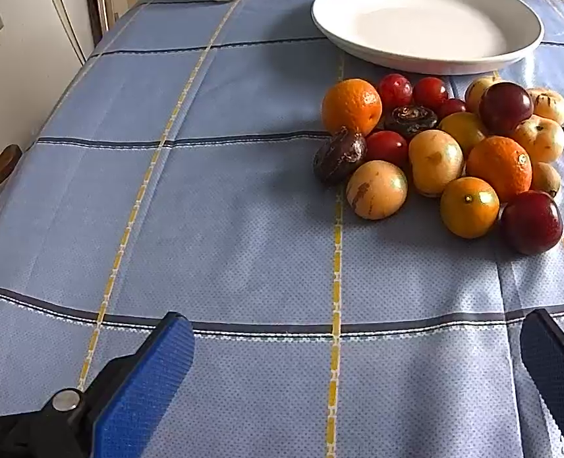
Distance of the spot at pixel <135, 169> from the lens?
331 millimeters
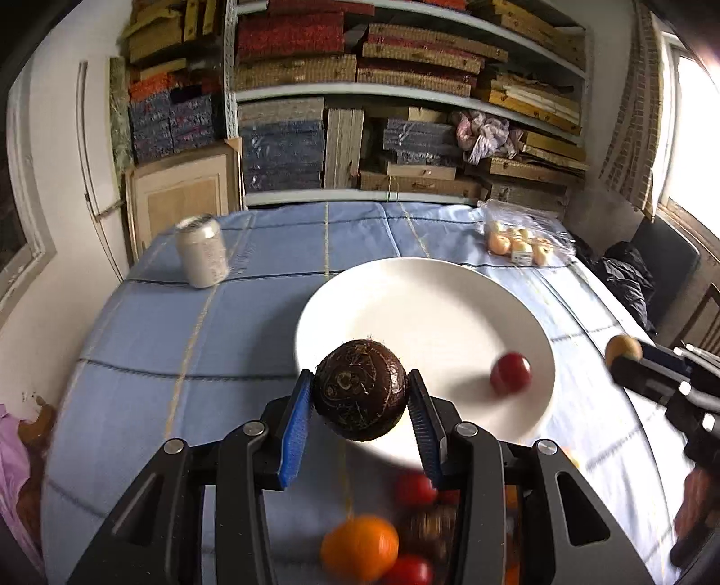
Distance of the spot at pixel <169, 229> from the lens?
466 millimeters
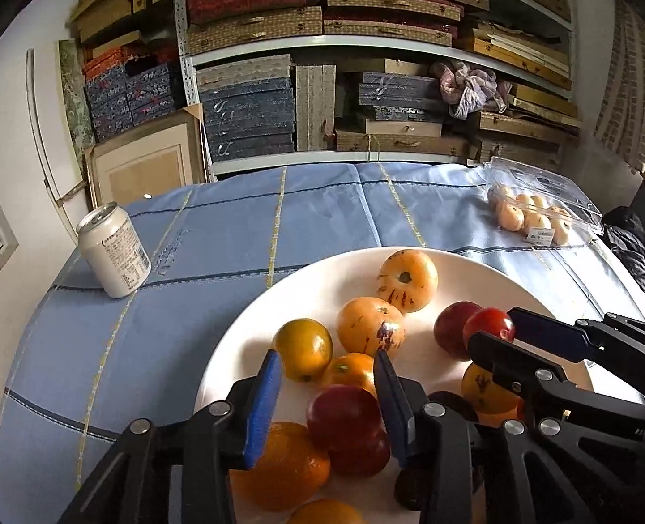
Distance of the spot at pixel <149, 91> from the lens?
897 millimeters
